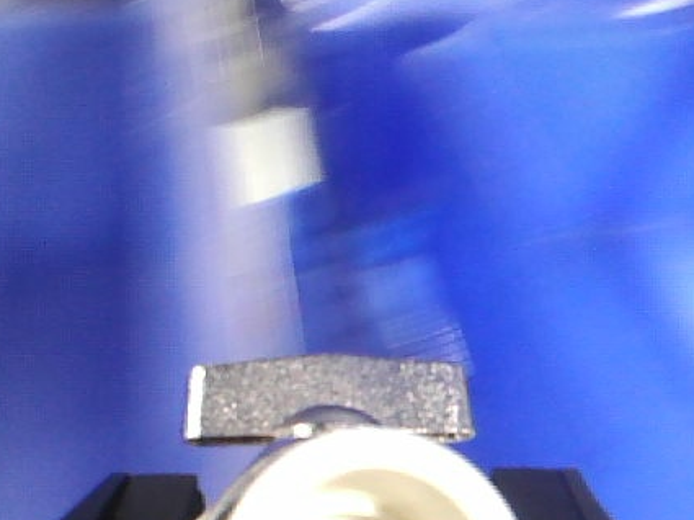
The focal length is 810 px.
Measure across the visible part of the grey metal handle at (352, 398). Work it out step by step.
Physical span ~ 4.6 cm
Edges: (186, 400), (467, 397)
Span in the image = sqrt((467 - 186)**2 + (400 - 397)**2) = 281 px
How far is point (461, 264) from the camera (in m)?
0.479
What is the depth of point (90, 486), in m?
0.342
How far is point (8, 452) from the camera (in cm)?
35.6
